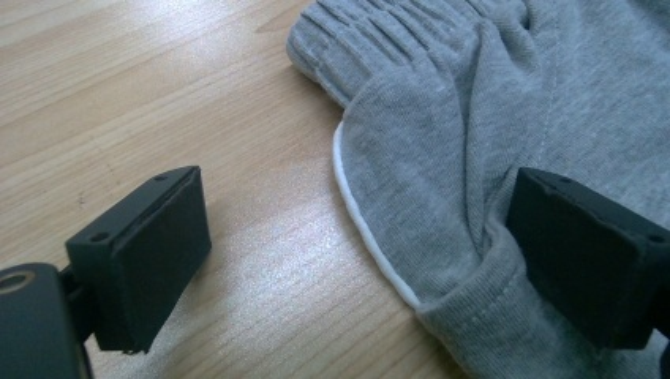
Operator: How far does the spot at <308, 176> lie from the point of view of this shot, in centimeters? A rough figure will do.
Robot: Its depth is about 11 centimeters.
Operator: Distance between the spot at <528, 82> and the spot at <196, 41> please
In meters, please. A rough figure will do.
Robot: About 0.12 meters, straight-line.
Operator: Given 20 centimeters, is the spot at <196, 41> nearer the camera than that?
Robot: yep
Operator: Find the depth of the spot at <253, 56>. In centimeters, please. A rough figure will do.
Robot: 13 centimeters from the camera.
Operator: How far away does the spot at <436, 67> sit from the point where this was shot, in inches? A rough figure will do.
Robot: Approximately 4 inches.
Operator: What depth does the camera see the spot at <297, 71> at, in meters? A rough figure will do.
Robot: Roughly 0.13 meters.
